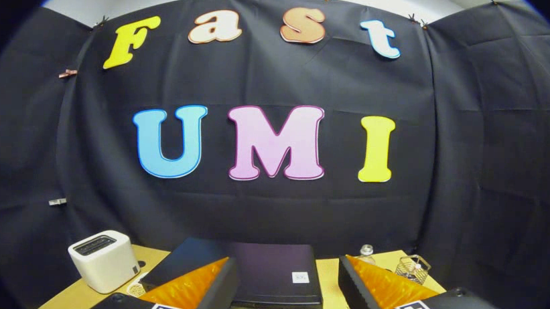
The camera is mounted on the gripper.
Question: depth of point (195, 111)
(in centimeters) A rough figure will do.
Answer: 82 cm

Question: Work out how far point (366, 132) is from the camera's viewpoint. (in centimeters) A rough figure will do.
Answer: 88 cm

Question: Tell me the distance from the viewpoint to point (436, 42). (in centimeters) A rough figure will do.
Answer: 86 cm

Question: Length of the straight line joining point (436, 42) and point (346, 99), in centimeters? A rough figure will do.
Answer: 83 cm

